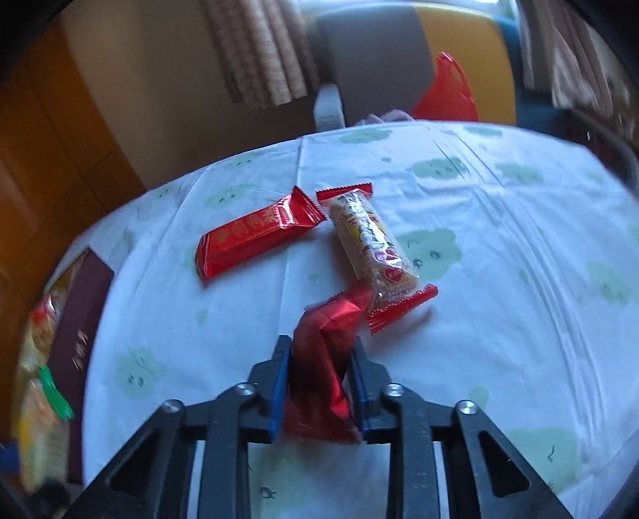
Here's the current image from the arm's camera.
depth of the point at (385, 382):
8.1 centimeters
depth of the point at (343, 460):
9.1 centimeters
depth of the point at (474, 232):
15.3 centimeters
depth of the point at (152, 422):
5.5 centimeters
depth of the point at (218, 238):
19.3 centimeters
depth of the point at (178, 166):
128.9 centimeters
